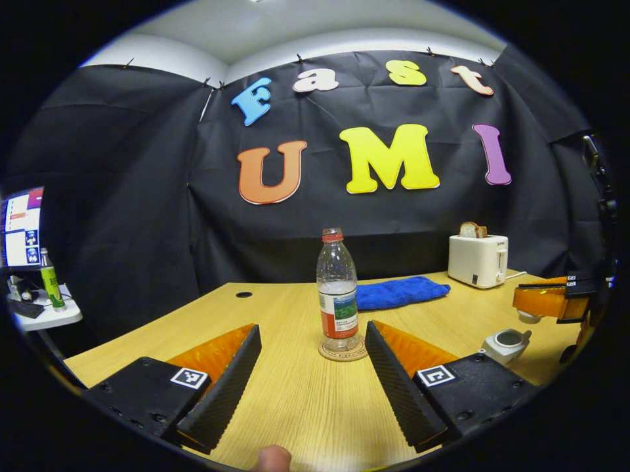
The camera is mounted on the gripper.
> Where in the image do you see the blue towel, and how far from the camera (in centimetres)? If something is missing from the image, reply 'n/a'.
<400, 292>, 45.5cm
> Depth check: which is nearer the camera, the surface at <308, 360> or the white toaster? If something is missing from the image, reply 'n/a'.
surface at <308, 360>
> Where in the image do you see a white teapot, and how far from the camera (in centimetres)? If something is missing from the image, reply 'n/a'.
n/a
